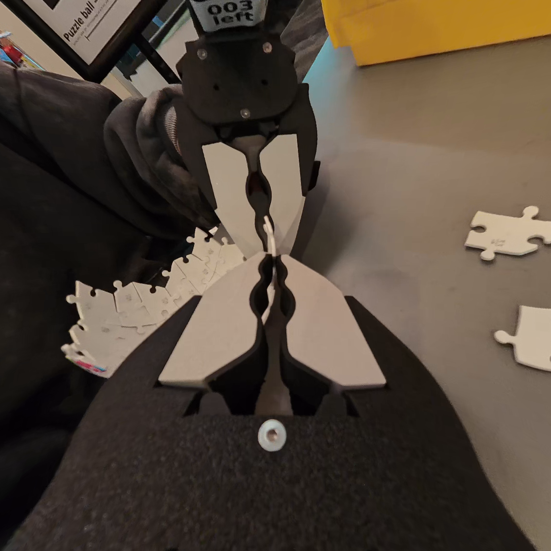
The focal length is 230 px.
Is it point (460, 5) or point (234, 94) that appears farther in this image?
point (460, 5)

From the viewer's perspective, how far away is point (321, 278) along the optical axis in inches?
4.11

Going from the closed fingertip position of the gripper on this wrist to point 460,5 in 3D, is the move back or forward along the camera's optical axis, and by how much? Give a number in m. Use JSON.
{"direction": "forward", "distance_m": 0.031}

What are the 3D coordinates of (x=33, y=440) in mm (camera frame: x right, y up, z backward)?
(-258, -175, -246)

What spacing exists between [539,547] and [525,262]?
0.372ft

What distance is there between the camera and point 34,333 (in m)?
0.262

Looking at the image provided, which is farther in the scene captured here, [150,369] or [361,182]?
[361,182]

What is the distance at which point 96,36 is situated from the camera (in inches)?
16.33

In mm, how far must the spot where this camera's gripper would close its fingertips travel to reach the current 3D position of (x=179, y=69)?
131

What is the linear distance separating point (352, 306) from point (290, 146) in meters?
0.117

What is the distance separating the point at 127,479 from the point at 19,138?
443 millimetres

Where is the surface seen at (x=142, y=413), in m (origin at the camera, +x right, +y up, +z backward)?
(-0.032, -0.033, -0.056)

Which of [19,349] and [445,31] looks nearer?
[445,31]

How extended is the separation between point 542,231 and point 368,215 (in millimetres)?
91

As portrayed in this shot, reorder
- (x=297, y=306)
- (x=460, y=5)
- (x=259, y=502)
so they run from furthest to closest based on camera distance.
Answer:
1. (x=460, y=5)
2. (x=297, y=306)
3. (x=259, y=502)

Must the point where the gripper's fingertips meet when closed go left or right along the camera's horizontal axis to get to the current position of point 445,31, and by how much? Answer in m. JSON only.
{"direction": "right", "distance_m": 0.143}

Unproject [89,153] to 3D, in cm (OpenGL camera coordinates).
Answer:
(-25.3, 16.6, -31.3)

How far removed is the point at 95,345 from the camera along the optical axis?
0.495ft

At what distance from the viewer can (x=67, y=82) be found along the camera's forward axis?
0.307m

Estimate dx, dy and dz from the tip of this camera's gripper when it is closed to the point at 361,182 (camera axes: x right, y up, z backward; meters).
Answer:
(0.074, 0.068, -0.053)

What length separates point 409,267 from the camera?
146mm

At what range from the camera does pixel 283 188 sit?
6.07 inches

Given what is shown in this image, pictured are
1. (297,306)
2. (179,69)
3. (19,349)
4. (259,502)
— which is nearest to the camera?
(259,502)

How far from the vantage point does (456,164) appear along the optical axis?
0.521ft

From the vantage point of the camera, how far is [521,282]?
11.4 cm

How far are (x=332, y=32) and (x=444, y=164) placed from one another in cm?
21.8
